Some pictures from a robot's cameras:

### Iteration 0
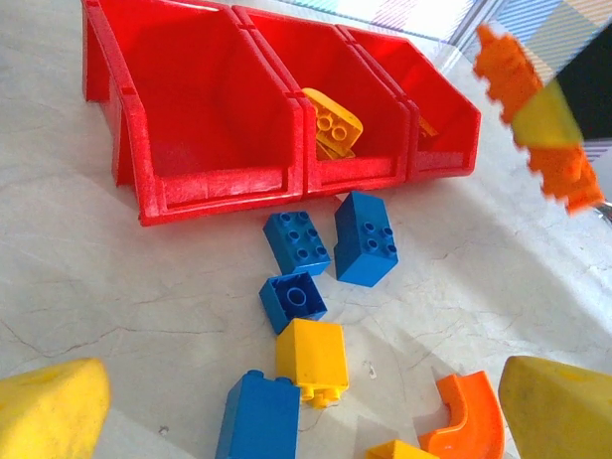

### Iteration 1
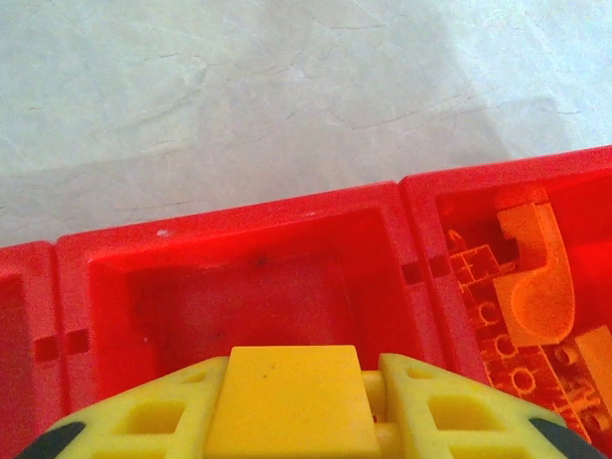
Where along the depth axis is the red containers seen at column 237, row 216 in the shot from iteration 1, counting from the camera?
135 mm

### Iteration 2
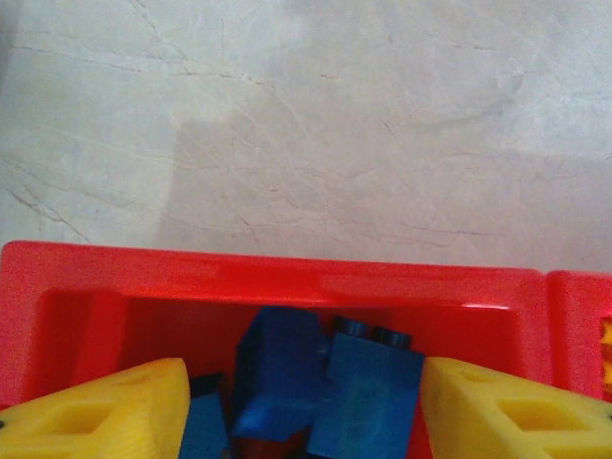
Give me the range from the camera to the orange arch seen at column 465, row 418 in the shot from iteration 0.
250 mm
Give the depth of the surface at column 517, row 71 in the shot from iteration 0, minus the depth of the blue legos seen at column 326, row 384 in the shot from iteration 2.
92 mm
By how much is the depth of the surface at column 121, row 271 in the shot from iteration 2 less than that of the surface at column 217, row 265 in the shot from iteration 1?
115 mm
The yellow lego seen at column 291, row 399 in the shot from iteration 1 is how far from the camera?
74 mm
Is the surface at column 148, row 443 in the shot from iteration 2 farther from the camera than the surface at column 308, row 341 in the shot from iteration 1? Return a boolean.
false
